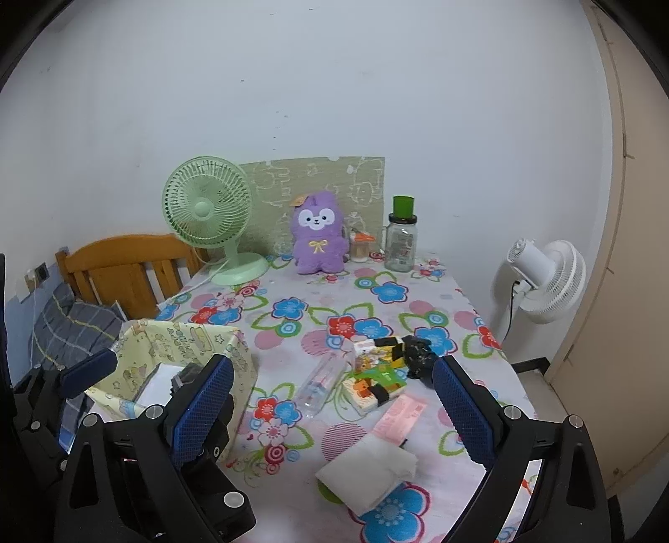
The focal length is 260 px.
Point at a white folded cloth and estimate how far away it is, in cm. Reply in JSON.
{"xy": [368, 472], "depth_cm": 21.4}
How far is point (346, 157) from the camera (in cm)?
63.8
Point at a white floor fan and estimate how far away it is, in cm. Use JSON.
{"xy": [544, 284], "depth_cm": 59.2}
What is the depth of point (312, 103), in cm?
56.0
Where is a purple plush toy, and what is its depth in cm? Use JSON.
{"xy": [320, 234], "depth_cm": 62.4}
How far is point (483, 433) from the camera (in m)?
0.061
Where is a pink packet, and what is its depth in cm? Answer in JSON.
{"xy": [399, 418], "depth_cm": 28.0}
